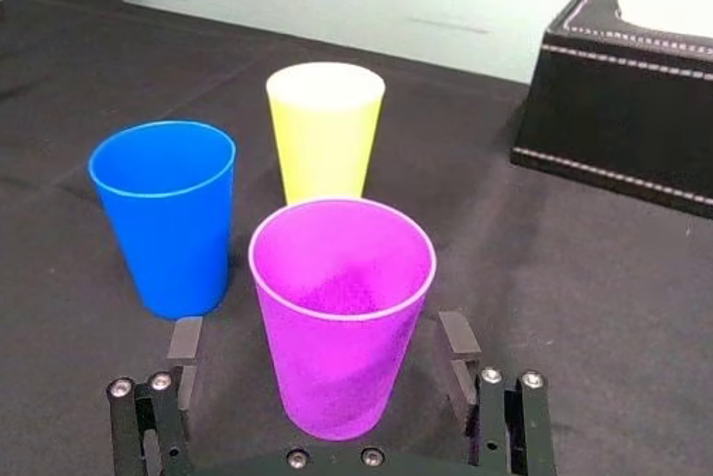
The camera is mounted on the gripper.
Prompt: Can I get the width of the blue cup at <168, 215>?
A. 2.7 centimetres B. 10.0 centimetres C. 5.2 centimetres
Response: C

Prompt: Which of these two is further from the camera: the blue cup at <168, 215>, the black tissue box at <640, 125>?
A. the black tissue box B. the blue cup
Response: A

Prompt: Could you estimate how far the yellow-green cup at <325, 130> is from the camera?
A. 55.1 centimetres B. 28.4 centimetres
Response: B

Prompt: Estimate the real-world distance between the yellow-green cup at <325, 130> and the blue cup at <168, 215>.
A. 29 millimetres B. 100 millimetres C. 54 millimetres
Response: B

